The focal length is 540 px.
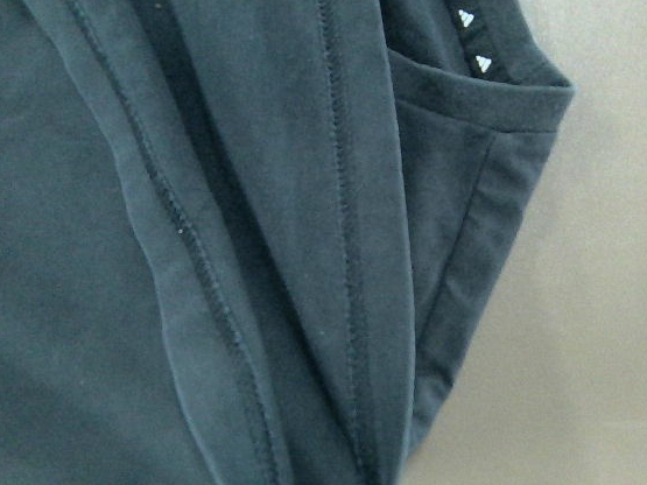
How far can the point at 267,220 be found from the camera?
7.28 inches

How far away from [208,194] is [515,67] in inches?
4.64

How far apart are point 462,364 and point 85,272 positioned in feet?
0.46

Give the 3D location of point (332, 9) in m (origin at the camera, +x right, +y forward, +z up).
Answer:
(0.003, 0.184, 0.079)

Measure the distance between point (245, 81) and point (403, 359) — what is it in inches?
4.28

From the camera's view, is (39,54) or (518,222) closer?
(518,222)

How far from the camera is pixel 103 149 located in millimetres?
208

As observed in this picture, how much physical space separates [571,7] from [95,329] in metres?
0.21

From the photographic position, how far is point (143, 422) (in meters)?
0.19

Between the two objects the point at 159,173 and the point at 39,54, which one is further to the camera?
the point at 39,54

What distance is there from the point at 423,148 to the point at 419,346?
0.229 feet

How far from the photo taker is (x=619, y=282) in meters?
0.18

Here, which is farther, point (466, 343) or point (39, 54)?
point (39, 54)

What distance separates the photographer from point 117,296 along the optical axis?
0.653 feet

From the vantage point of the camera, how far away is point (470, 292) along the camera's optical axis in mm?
185

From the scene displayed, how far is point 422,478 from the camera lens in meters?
0.19

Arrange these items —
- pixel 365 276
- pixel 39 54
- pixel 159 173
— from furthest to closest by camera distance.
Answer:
pixel 39 54 > pixel 159 173 > pixel 365 276

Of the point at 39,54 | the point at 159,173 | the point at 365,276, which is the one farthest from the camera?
the point at 39,54

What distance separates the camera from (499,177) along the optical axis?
0.18 m

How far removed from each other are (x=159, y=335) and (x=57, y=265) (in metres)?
0.05

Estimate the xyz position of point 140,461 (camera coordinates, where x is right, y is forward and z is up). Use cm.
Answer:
(-6.2, 18.6, -7.5)

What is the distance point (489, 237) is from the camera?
0.605 feet

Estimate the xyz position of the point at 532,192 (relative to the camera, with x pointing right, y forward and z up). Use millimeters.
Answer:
(72, 185, 17)
